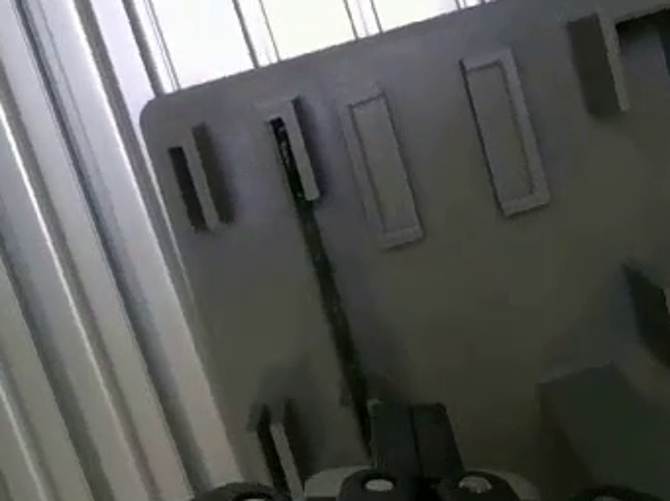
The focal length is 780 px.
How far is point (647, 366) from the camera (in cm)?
29.5
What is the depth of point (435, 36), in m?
0.282
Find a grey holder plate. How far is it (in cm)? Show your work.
Location: (511, 173)
Edges: (418, 24), (544, 488)
Span in pixels = √((544 - 418)² + (488 - 24)²) = 481 px
Physical span ≈ 18.6 cm
Depth = focal length × physical span / span in pixels = 780 × 18.6 / 481 = 30.2 cm
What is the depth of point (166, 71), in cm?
29.4
